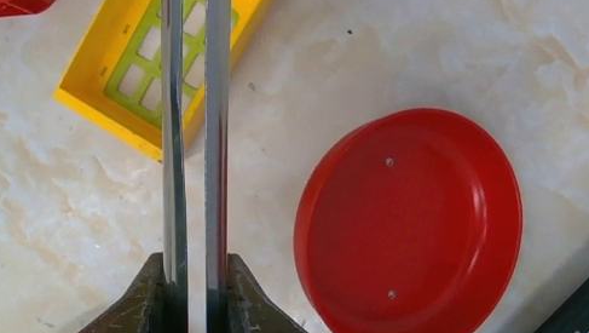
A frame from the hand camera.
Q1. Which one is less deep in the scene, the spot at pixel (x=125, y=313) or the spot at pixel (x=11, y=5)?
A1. The spot at pixel (x=125, y=313).

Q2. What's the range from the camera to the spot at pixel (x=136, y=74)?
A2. Roughly 26.6 centimetres.

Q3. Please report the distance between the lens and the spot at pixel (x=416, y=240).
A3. Roughly 26.7 centimetres.

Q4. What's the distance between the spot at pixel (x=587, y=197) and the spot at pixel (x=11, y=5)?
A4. Roughly 30.1 centimetres.

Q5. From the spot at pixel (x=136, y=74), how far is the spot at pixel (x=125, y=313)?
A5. Roughly 19.6 centimetres.

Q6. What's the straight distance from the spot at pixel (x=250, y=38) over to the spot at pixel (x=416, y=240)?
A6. Roughly 12.8 centimetres.

